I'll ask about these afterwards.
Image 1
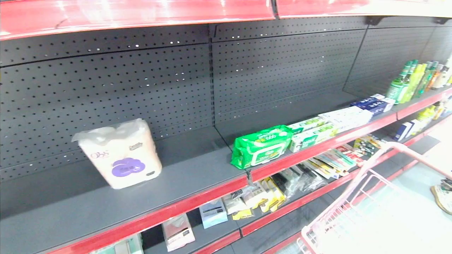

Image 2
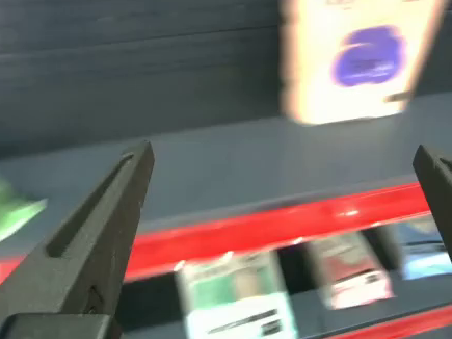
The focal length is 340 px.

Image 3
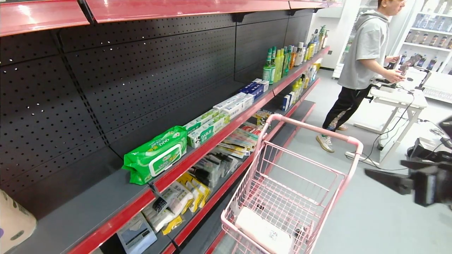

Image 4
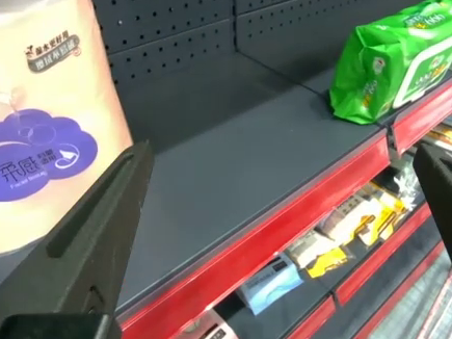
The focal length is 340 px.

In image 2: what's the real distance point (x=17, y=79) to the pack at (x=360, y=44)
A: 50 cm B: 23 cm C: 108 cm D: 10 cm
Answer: A
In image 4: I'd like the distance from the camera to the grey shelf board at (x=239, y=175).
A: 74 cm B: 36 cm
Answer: B
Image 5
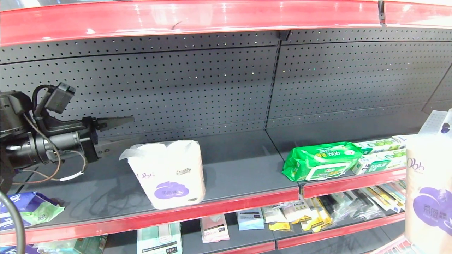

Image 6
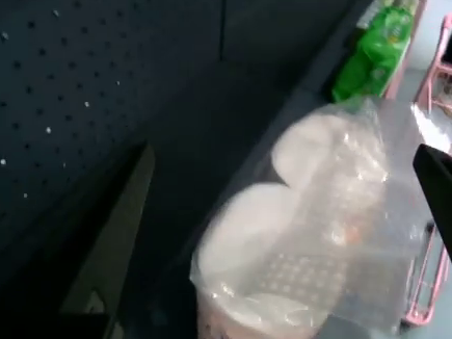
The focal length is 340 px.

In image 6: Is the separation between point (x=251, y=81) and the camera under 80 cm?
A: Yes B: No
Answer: A
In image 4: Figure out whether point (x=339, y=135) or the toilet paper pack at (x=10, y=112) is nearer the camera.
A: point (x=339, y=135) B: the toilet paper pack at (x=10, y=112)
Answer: B
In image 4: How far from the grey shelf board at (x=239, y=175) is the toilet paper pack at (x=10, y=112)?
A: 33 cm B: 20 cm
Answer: B
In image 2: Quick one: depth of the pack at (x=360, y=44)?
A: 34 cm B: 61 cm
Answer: A
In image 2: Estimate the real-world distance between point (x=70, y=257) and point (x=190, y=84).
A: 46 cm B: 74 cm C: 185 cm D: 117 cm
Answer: A
